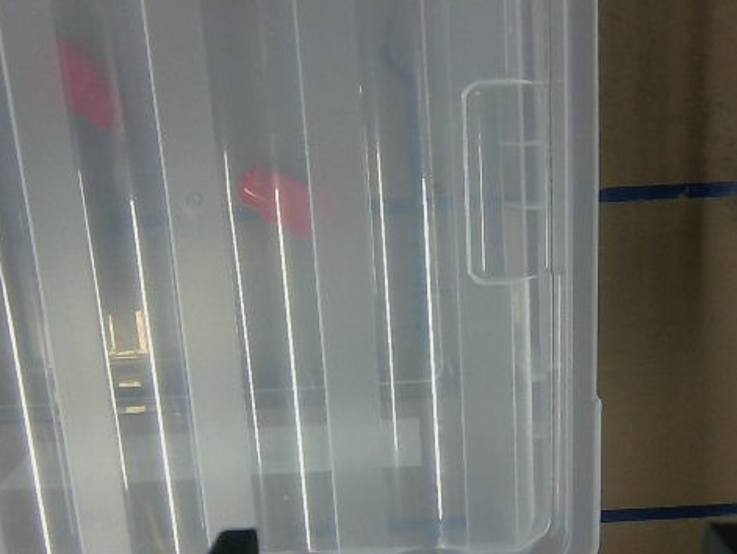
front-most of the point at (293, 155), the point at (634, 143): the point at (293, 155)
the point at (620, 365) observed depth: 19.5in
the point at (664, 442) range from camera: 19.9in
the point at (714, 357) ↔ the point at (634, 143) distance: 6.4in
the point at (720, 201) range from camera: 18.4in
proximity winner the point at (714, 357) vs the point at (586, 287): the point at (586, 287)
